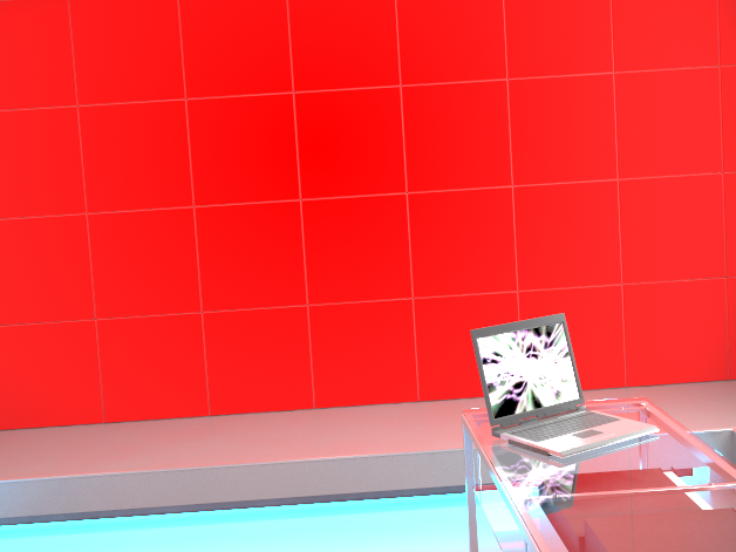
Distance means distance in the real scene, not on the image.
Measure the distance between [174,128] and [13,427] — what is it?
1608mm

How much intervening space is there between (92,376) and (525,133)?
2.34 metres

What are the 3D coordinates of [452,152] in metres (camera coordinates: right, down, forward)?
(0.40, -0.58, 4.86)

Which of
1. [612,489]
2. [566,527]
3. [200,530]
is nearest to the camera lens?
[566,527]

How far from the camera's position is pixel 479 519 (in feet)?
13.5

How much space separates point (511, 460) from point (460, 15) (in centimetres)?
275

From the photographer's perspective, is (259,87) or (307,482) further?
(259,87)

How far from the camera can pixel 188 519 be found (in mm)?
4300

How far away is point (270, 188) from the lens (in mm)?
4840

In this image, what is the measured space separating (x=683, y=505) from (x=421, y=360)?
9.13 feet

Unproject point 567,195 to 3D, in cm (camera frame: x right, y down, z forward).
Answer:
(94, -38, 491)

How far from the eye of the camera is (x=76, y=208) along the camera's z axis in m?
4.81

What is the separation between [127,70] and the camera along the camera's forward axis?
4738 millimetres

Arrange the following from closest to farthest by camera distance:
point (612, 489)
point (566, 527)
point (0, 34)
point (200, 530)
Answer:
point (566, 527)
point (612, 489)
point (200, 530)
point (0, 34)

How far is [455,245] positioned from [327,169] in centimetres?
70

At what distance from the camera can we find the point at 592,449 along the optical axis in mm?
2614

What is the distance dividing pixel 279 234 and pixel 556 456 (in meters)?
2.51

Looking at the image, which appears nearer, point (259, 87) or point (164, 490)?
point (164, 490)

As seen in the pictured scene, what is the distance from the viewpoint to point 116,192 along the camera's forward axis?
4805mm

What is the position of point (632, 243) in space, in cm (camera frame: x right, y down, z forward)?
(125, -16, 495)

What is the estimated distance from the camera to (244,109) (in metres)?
4.79

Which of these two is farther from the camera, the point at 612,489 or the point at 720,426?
the point at 720,426

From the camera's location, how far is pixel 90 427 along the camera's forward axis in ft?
16.0
